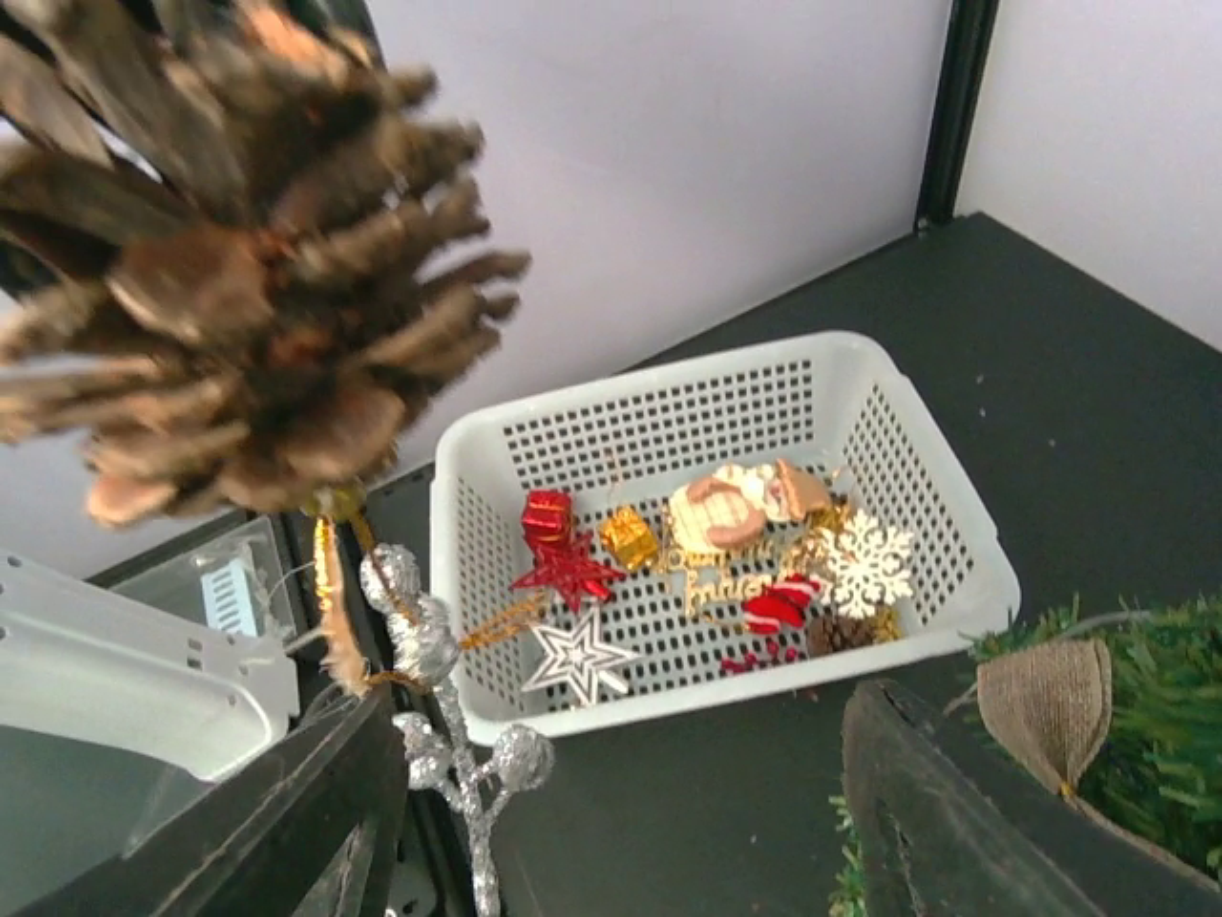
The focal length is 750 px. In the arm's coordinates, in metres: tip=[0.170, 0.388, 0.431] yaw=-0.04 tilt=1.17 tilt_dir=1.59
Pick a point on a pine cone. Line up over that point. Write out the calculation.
Pine cone: pixel (829, 635)
Spot straight below the gripper: below the picture
Gap right in the picture ~ 0.088 m
Gap up in the picture ~ 0.202 m
Picture right, in the arm's axes = (cos(yaw), sin(yaw)) = (cos(-0.04), sin(-0.04)) = (0.999, -0.040)
Picture up, in the arm's axes = (-sin(yaw), cos(yaw)) = (0.040, 0.999)
Move = gap right * picture right + gap up * picture up = 0.088 * (0.999, -0.040) + 0.202 * (0.040, 0.999) = (0.096, 0.198) m
New position = tip + move = (0.170, 0.388) + (0.096, 0.198) = (0.266, 0.586) m
Distance to move = sqrt(0.096**2 + 0.198**2) = 0.220 m
Lined up already (within 0.02 m)? 0.220 >= 0.02, so no
